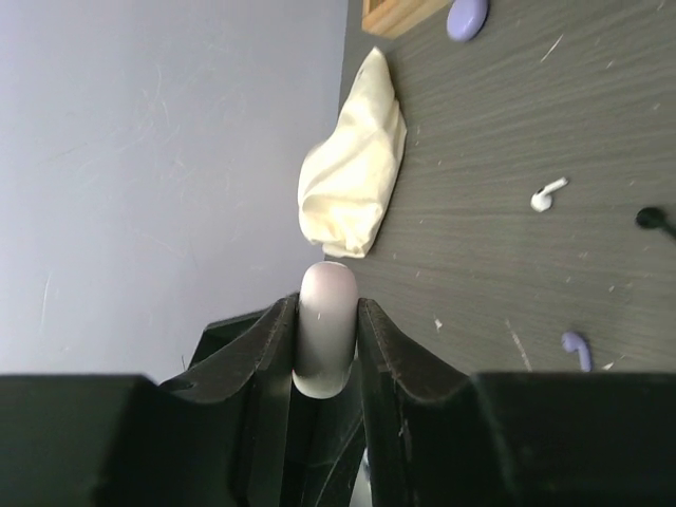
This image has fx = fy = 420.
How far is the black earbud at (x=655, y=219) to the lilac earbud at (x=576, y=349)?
11.0 cm
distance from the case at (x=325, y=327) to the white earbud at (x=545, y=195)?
29.9 cm
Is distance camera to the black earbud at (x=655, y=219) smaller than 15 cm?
no
